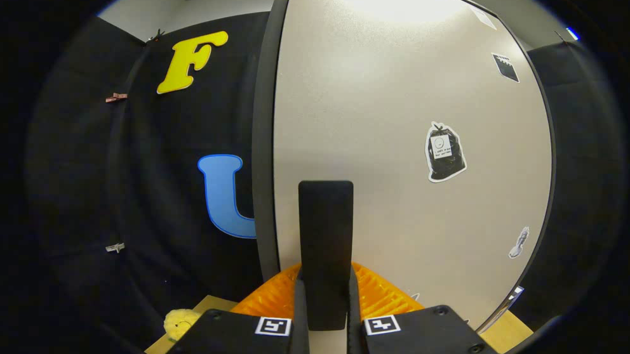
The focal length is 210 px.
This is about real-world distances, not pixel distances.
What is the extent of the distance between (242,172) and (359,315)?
58.7 cm

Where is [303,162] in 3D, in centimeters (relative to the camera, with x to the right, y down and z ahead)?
(-0.8, -1.2, 14.8)

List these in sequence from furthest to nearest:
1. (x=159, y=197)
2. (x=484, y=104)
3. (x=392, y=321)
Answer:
(x=159, y=197)
(x=484, y=104)
(x=392, y=321)

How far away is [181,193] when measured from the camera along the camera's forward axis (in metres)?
0.59

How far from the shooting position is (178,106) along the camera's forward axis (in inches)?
23.38

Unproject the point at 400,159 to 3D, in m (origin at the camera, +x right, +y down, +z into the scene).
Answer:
(0.064, -0.015, 0.147)

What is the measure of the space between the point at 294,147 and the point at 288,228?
68 mm

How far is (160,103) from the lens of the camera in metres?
0.58

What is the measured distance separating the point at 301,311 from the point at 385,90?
179mm

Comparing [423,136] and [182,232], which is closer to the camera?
[423,136]

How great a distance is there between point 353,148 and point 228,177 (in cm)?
53.8

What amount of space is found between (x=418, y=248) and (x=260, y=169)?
0.15 meters

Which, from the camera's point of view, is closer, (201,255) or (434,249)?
(434,249)

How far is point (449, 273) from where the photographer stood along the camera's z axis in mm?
154

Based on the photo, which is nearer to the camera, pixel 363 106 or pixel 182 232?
pixel 363 106

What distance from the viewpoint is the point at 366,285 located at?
10.8 centimetres

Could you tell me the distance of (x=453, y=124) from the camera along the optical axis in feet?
0.47

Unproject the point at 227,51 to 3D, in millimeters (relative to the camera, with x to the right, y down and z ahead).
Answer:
(-346, -552, 606)

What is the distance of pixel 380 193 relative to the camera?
5.87 inches

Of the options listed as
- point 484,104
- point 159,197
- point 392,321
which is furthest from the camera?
point 159,197

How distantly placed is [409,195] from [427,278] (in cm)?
10.1

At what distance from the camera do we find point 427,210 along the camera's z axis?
14.9 centimetres

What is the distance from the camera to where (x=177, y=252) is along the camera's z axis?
0.59 m
